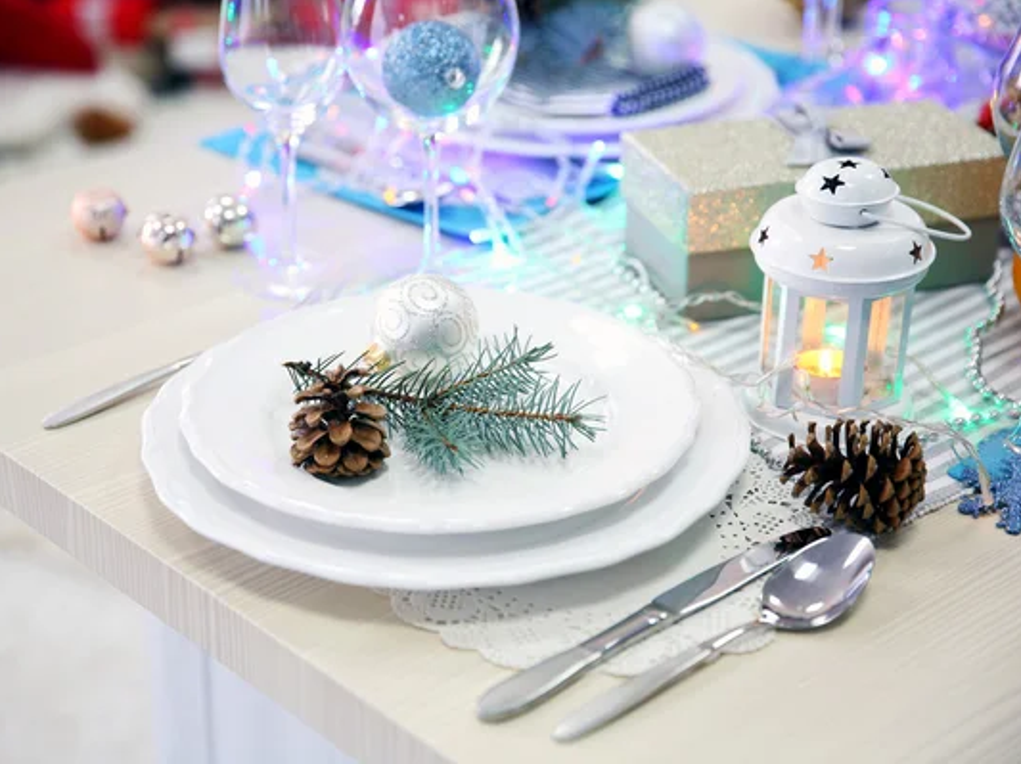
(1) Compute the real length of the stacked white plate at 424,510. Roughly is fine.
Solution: 267 mm
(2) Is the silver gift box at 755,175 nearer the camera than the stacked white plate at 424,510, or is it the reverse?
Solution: the stacked white plate
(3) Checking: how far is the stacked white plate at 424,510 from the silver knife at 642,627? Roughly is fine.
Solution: 106 mm
